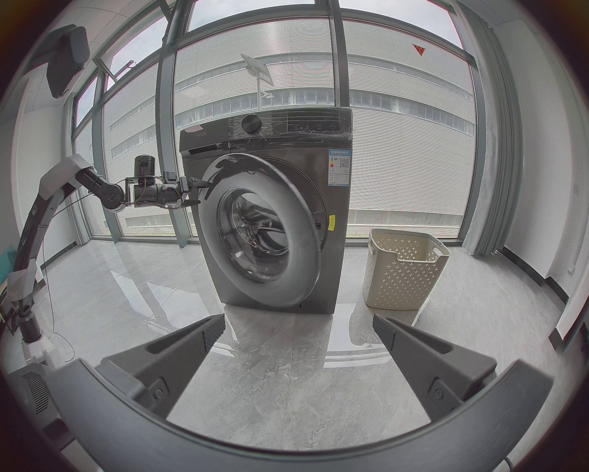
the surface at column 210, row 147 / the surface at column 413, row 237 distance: 102 cm
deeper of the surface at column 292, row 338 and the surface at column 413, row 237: the surface at column 413, row 237
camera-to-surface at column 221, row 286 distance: 71 cm
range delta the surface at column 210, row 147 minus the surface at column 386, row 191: -72 cm
